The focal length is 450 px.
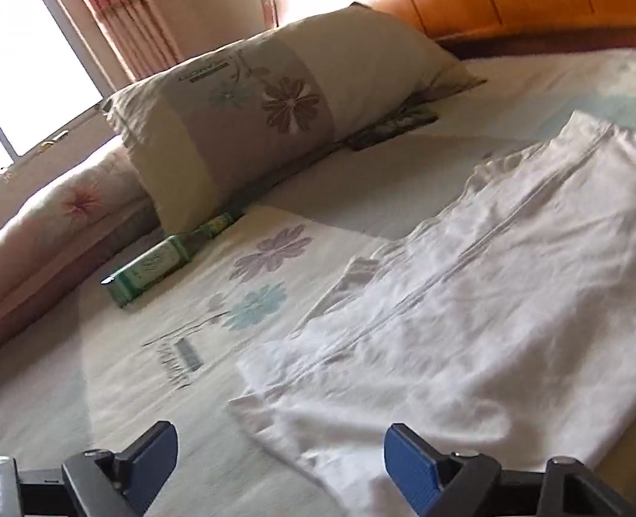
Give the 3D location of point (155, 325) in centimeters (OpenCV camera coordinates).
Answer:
(-15.9, 6.4, 42.2)

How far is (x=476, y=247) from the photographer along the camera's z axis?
0.296 m

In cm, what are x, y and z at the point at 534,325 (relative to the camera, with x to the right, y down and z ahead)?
(11.5, 3.2, 21.8)

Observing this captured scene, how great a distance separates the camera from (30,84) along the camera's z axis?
1.681 meters

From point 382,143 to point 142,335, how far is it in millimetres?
377

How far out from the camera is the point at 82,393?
1.207ft

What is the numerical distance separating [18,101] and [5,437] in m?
1.919

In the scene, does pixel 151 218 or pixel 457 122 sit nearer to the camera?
pixel 457 122

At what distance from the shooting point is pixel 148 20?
6.000 feet

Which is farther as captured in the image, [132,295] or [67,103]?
[67,103]

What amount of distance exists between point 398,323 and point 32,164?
2032 millimetres

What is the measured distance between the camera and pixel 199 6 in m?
1.853

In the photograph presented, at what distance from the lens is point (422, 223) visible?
356mm

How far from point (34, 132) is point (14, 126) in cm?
10.7

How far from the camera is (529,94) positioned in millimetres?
527

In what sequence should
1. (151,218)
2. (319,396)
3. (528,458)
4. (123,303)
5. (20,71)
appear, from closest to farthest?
(528,458) → (319,396) → (123,303) → (151,218) → (20,71)

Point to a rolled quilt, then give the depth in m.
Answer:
(0, 273), 0.566 m

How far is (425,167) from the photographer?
455 millimetres
